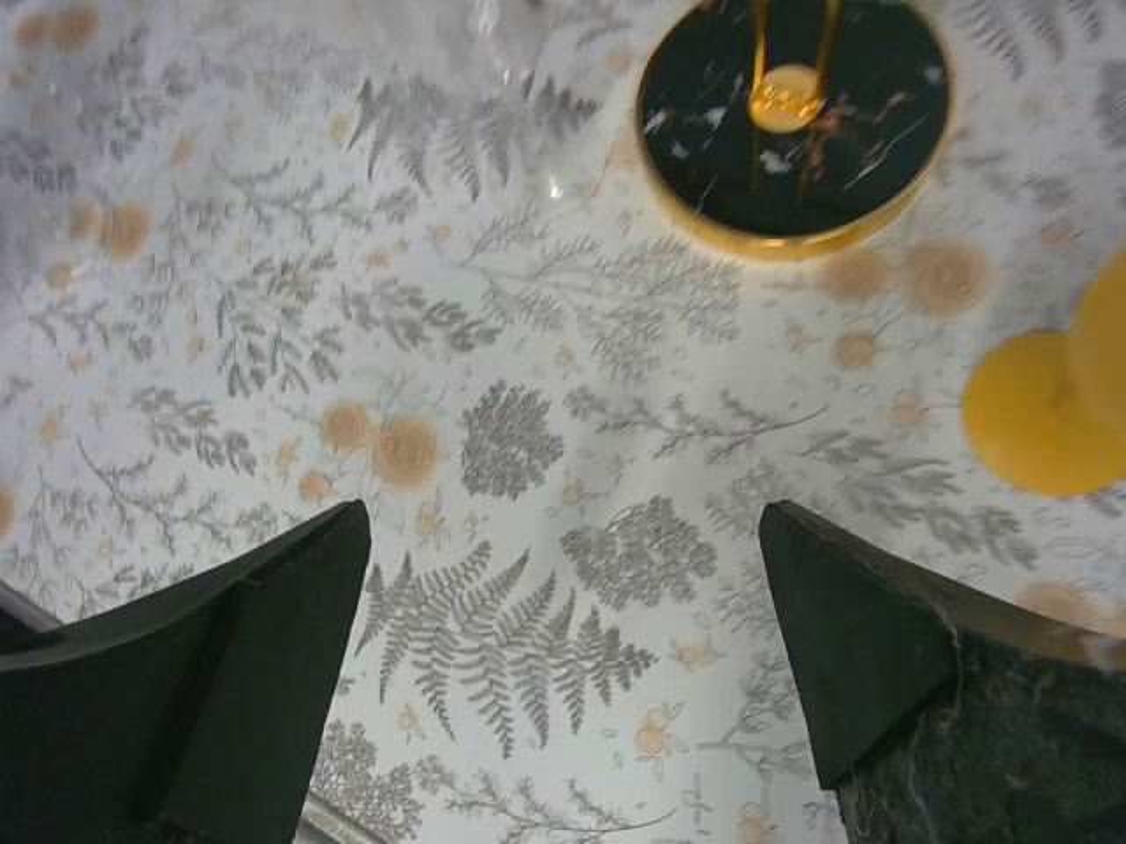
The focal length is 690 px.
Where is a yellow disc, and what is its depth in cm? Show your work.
Location: (1030, 429)
Edges: (995, 348), (1078, 494)
Span in pixels = √((1078 - 995)² + (494 - 348)²) = 168 px
True span ≈ 7.4 cm
Depth = focal length · true span / span in pixels = 690 · 7.4 / 168 = 30.4 cm
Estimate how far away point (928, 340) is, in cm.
32.6
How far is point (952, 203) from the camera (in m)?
0.334
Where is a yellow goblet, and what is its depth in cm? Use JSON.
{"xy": [1045, 394], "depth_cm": 30.8}
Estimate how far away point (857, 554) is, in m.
0.108
